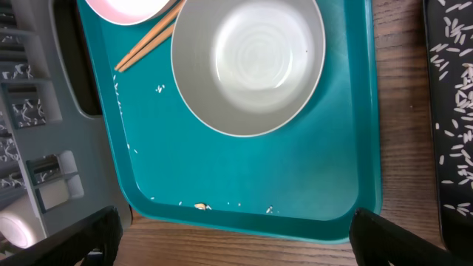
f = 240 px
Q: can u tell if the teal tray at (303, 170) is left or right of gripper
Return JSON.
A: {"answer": "right"}
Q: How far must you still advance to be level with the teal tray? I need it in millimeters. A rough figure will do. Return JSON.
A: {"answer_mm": 111}
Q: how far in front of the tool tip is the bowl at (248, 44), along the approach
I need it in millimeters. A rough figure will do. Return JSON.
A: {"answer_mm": 153}
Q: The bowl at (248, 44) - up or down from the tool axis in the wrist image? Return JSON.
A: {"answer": "up"}
